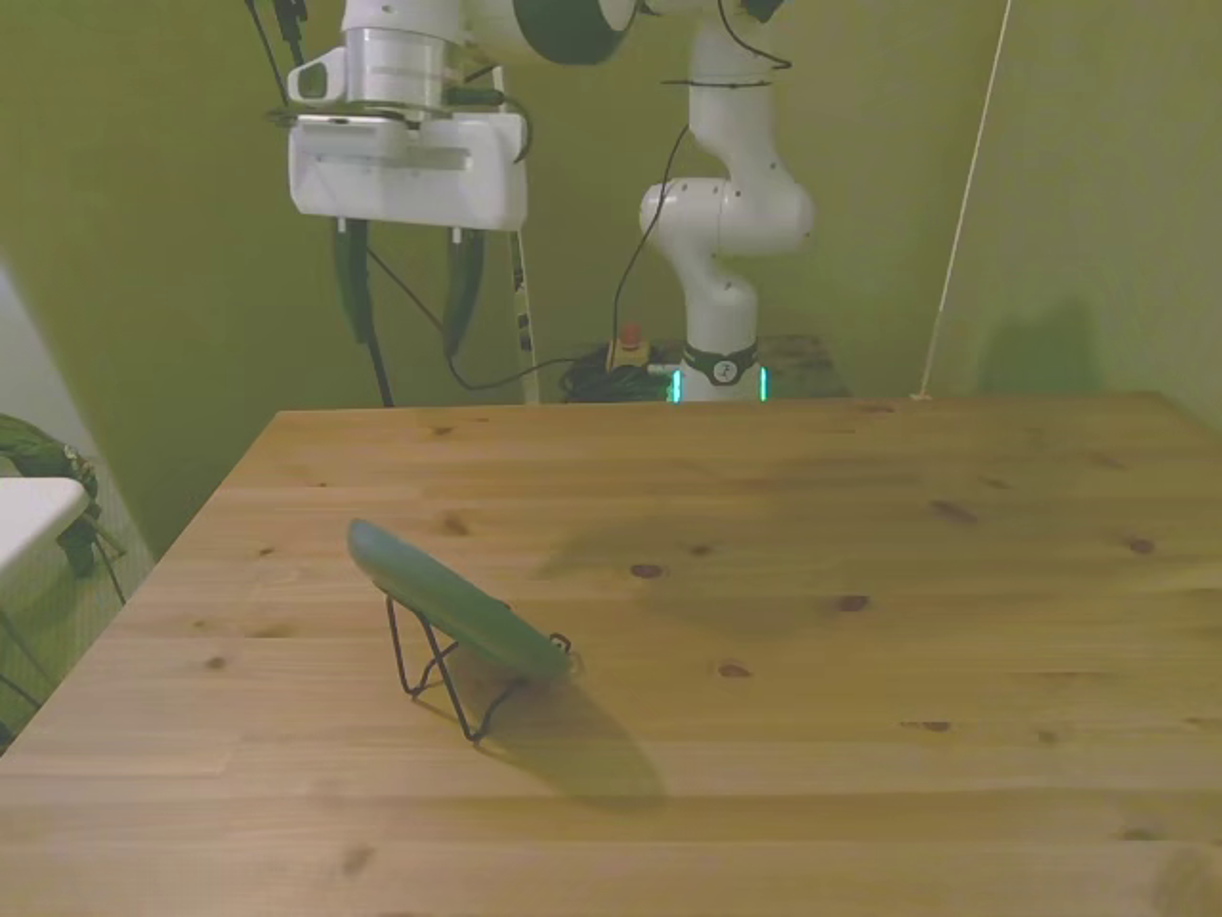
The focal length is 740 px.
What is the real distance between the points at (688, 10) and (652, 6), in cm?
4.8
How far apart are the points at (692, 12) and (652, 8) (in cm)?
5.4
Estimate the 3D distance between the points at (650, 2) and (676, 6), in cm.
3.6
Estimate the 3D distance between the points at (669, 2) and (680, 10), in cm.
1.6
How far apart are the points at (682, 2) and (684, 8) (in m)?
0.01
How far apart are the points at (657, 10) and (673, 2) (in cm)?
3.5
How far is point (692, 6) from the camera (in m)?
0.85
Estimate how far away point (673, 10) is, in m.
0.87
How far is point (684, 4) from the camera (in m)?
0.85
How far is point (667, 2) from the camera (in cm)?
86.2
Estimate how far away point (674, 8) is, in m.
0.87
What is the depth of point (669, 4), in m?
0.86
